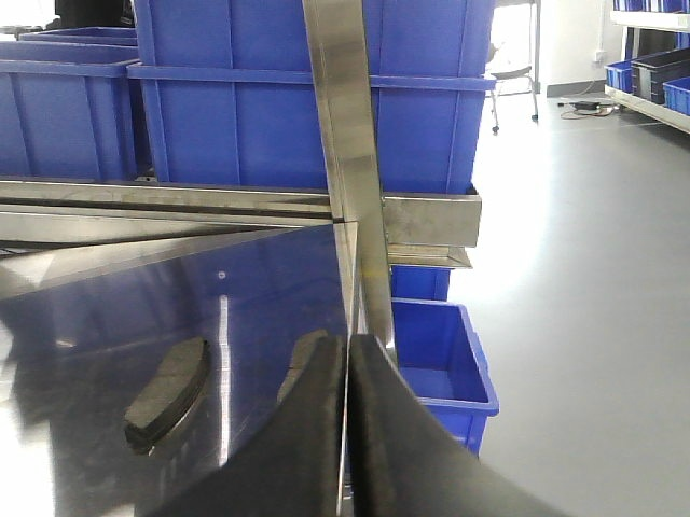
**Report the depth value at the grey floor located at x=582, y=324. [inches] No need to be exact.**
Approximately 74 inches.

**Is the camera more than 40 inches away from the table located at x=130, y=312? Answer yes or no.**
No.

**How far does the point at x=57, y=239 lie from the point of view of this shot? [inches] No need to be exact.**
Approximately 28 inches.

**Which one is deeper in the image, the steel post located at x=350, y=162 or the blue crate located at x=447, y=357?**
The blue crate.

**Please tell me the depth of the point at x=378, y=296 as seen from the camera. [inches] No need to be exact.**
Approximately 28 inches.

**how far away is the point at x=532, y=416 from the camera in this shot
[inches] No need to be exact.**
Approximately 59 inches.

**Now determine: the point at x=176, y=238 or the point at x=447, y=347, which is farther from the camera?**
The point at x=447, y=347.

